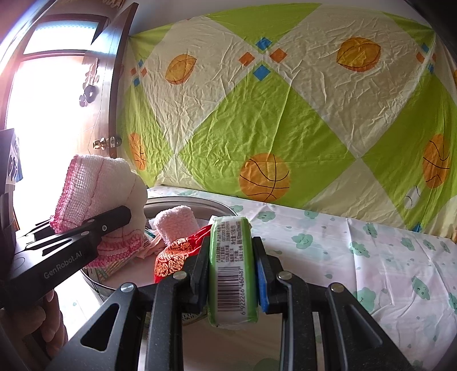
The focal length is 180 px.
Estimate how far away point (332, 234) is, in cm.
34.1
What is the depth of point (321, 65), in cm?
30.3
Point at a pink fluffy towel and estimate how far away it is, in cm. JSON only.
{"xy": [177, 223], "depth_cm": 27.1}
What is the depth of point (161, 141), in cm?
60.1
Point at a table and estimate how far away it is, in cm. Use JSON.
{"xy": [371, 257], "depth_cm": 24.1}
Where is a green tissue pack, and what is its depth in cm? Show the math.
Position in the image: (231, 271)
Edges: (209, 272), (255, 269)
Span in pixels = √((255 - 209)² + (272 - 269)²) = 46 px
Actual span ≈ 2.4 cm
Distance = focal length · actual span / span in pixels = 180 · 2.4 / 46 = 9.4 cm
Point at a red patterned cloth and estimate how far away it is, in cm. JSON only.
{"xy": [174, 257], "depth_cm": 19.3}
